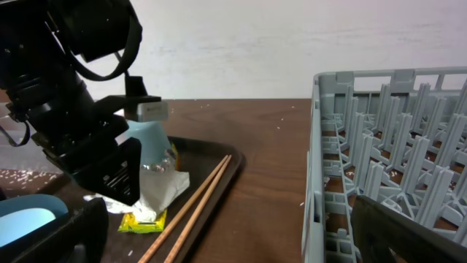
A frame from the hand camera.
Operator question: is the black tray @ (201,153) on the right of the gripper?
no

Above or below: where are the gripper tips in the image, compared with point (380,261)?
above

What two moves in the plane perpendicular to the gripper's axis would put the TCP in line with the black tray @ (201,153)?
5.7 cm to the left; 14.9 cm down

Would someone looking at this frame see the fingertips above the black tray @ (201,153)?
no

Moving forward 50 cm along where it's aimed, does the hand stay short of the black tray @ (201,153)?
no

